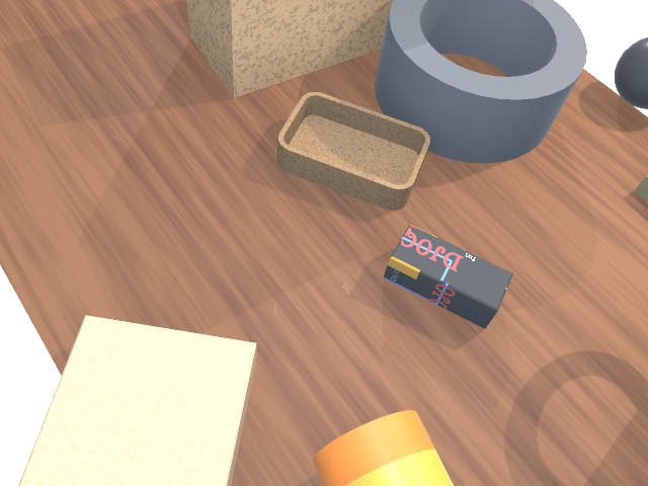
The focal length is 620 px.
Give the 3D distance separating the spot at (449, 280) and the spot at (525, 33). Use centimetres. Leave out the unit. 17.7
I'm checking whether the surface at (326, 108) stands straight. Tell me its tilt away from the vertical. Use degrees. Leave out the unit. 0
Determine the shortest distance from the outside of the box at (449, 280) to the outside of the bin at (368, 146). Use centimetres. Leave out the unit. 2.2
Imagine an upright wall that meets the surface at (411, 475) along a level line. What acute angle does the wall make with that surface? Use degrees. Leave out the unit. 80
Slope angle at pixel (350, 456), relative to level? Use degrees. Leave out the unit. 35
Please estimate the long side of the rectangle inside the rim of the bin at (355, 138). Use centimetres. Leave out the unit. 6.8
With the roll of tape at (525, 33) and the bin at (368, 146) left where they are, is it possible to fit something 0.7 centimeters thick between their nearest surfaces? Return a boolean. false
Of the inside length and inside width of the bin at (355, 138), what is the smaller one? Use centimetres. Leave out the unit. 4.1
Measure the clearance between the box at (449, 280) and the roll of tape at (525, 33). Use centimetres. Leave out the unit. 6.7
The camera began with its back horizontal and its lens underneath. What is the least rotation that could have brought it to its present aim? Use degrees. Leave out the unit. 34
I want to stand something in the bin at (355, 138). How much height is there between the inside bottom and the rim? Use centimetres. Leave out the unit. 1.5
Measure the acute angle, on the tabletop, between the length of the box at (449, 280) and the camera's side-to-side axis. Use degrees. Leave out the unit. 28
